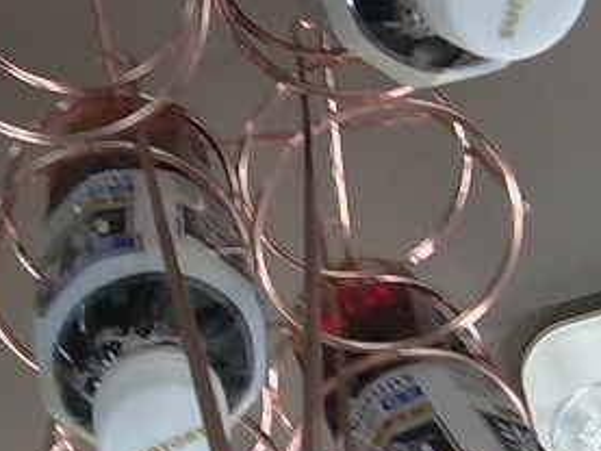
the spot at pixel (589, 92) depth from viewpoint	569 mm.
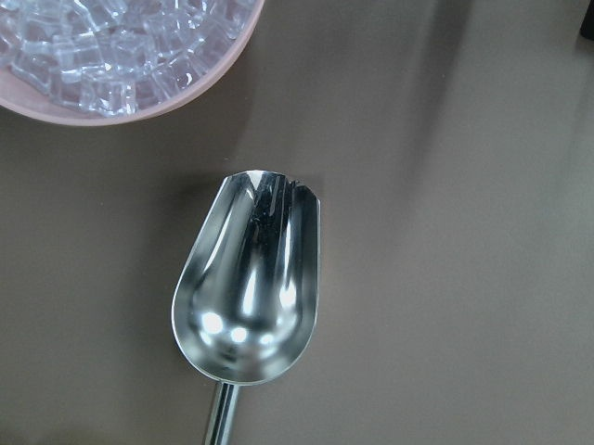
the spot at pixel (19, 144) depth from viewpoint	316 mm.
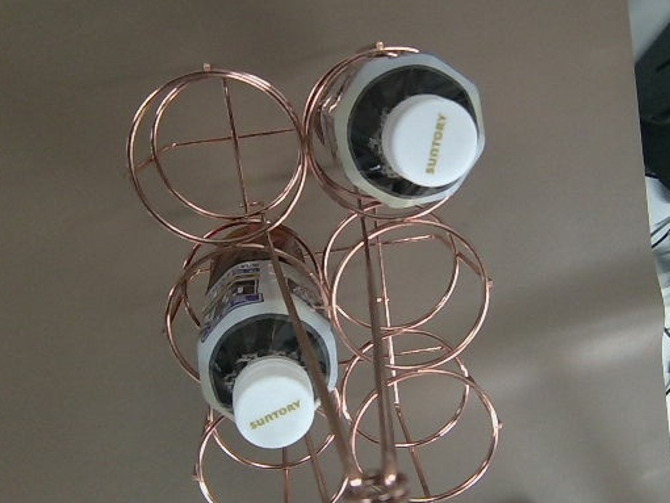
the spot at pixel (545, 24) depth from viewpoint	469 mm.
